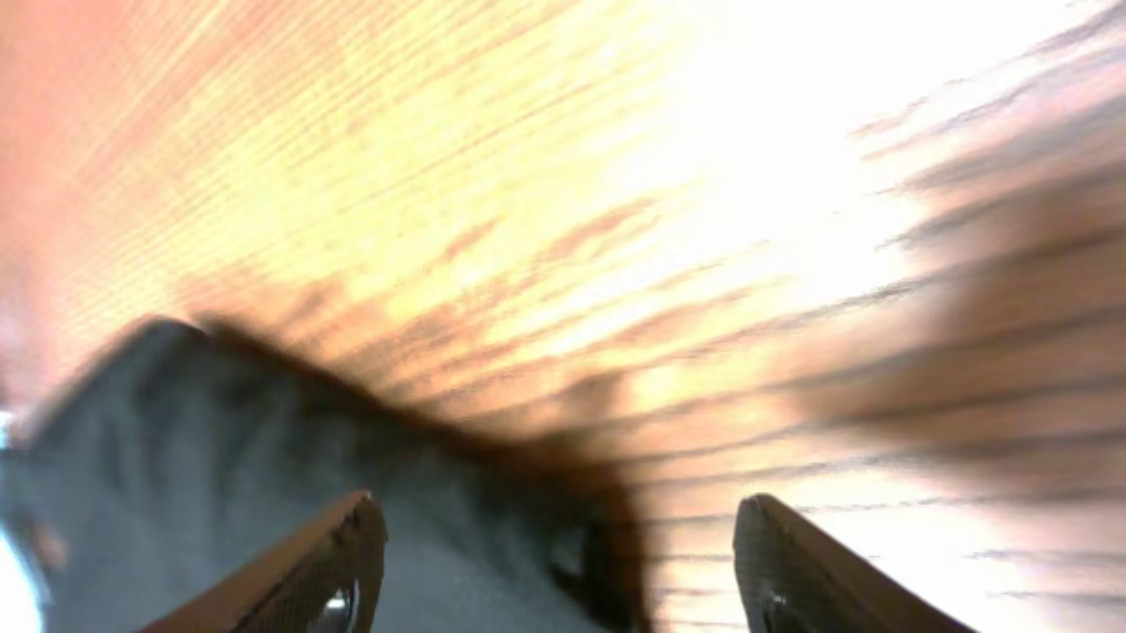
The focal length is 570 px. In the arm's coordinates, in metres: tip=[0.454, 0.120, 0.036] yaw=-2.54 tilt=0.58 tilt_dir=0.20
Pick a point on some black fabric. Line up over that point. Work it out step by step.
Black fabric: pixel (197, 451)
Going straight down, the gripper lands at: (652, 435)
Offset right in the picture ≈ -0.156 m
Offset up in the picture ≈ -0.034 m
Picture right, in the arm's axes = (cos(yaw), sin(yaw)) = (cos(-2.54), sin(-2.54)) = (-0.824, -0.566)
Picture up, in the arm's axes = (-sin(yaw), cos(yaw)) = (0.566, -0.824)
Move = offset right × picture right + offset up × picture up = -0.156 × (-0.824, -0.566) + (-0.034) × (0.566, -0.824) = (0.109, 0.116) m
Goal = tip + move = (0.454, 0.120) + (0.109, 0.116) = (0.563, 0.236) m
Length of the move = √(0.109² + 0.116²) = 0.159 m
Lined up before moving (within 0.02 m)? 0.159 ≥ 0.02, so no
